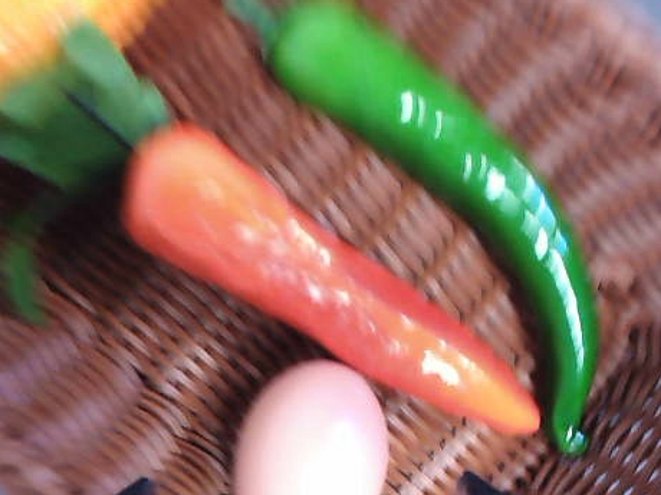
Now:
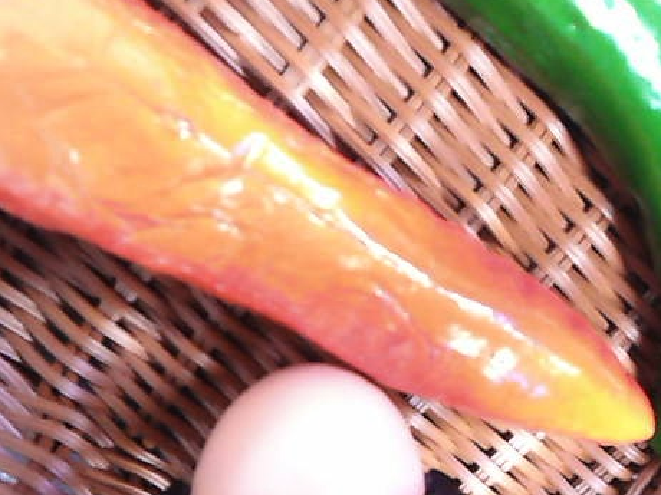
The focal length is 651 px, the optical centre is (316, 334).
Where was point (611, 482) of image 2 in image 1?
[526, 469]
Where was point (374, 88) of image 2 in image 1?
[364, 210]
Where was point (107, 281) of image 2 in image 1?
[200, 321]
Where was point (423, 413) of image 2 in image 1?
[396, 413]
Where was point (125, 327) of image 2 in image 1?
[207, 349]
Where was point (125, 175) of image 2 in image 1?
[227, 238]
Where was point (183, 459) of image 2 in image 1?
[236, 439]
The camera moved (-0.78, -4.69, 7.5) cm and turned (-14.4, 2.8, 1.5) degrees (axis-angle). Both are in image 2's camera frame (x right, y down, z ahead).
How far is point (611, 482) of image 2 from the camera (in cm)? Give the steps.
Same point in image 1: (526, 469)
Lens distortion: small
Without the rotation = (526, 469) rotated by (14.4, -2.8, -1.5) degrees = (489, 298)
Shift in y = 298 - 482 = -184 px
Pixels from centre = 298 - 334 = -36 px
Depth = (focal length × move down - pixels from centre × move ahead) / shift = (651 × (-4.69) - (-36) × 7.5) / (-184) = (-3053.19 - (-270)) / (-184) = -2783.19 / (-184) = 15.1 cm
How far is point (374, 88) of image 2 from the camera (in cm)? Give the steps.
Same point in image 1: (364, 210)
Lens distortion: small
Without the rotation = (364, 210) rotated by (14.4, -2.8, -1.5) degrees = (329, 27)
Shift in y = 27 - 88 = -61 px
Pixels from centre = 27 - 334 = -307 px
Depth = (focal length × move down - pixels from centre × move ahead) / shift = (651 × (-4.69) - (-307) × 7.5) / (-61) = (-3053.19 - (-2302.5)) / (-61) = -750.69 / (-61) = 12.3 cm
